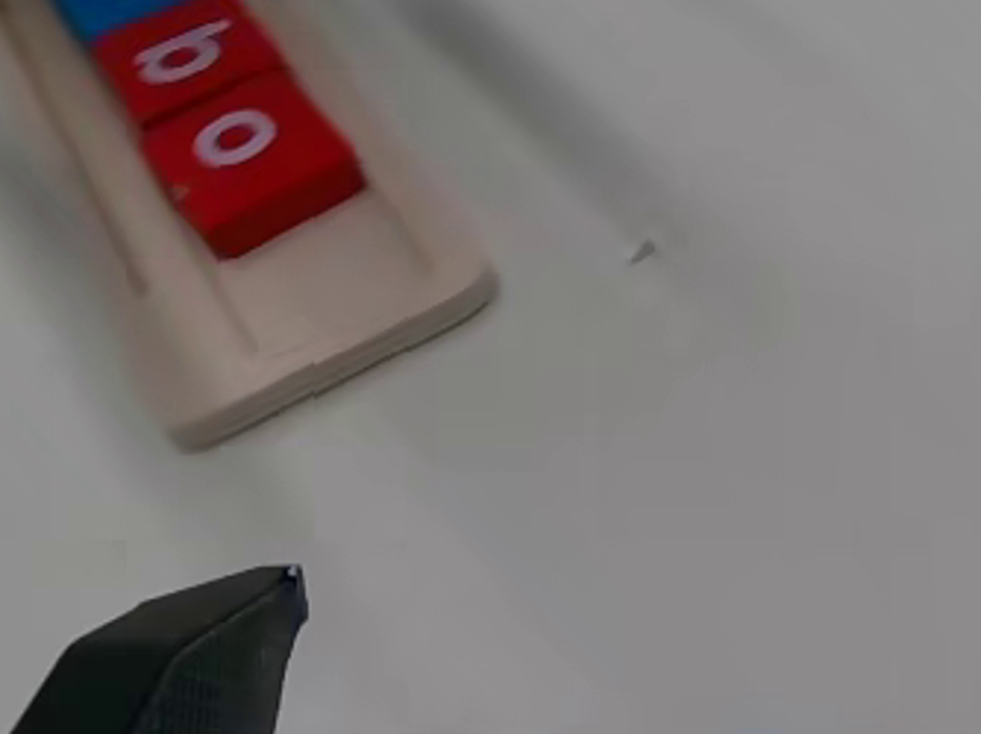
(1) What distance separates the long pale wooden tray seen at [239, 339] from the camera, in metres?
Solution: 0.204 metres
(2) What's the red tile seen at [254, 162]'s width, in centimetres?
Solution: 3.2 centimetres
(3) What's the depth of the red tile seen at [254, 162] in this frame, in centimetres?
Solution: 21.0 centimetres
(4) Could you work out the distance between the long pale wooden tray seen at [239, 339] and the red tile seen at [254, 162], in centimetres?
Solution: 3.4 centimetres
